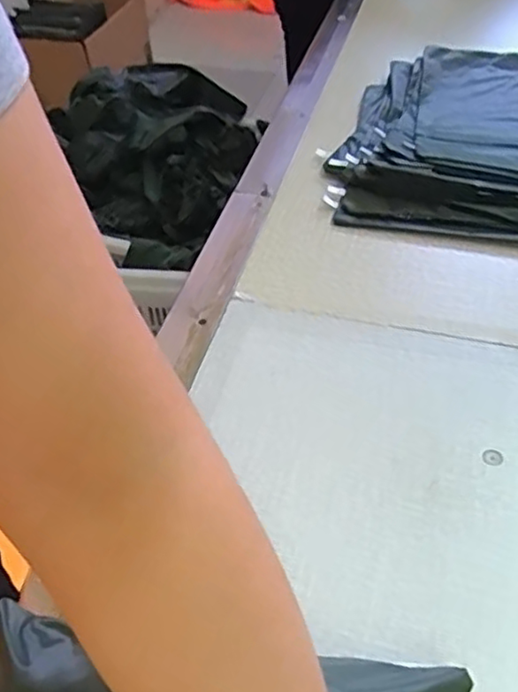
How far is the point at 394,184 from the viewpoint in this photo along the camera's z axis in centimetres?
65.9

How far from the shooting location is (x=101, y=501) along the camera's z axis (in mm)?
202

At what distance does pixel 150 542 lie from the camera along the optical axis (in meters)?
0.20

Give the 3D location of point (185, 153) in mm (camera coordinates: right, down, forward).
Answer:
(-161, -418, 1431)

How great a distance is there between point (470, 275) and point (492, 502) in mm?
242

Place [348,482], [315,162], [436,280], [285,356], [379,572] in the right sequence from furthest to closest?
[315,162] > [436,280] > [285,356] > [348,482] > [379,572]

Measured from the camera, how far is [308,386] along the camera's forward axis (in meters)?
0.50

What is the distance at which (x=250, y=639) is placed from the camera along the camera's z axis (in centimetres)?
20.9

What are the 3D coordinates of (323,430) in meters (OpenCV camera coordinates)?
(0.049, 0.064, 0.467)

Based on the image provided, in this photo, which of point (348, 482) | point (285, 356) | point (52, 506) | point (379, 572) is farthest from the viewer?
point (285, 356)

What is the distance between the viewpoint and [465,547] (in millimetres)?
409

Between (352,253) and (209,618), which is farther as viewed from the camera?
(352,253)

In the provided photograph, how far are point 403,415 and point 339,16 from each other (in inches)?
30.93

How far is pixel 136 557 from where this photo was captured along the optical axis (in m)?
0.20

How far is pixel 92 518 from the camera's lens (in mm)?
203

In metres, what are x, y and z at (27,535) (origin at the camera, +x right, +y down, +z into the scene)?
(-0.077, 0.064, 0.209)

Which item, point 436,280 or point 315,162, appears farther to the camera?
point 315,162

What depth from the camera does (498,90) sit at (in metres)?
0.81

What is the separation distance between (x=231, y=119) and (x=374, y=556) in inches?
52.26

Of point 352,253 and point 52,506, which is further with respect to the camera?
point 352,253

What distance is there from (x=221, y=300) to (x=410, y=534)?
0.27 m

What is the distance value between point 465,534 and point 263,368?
0.20 metres

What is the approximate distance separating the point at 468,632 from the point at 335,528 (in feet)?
0.33
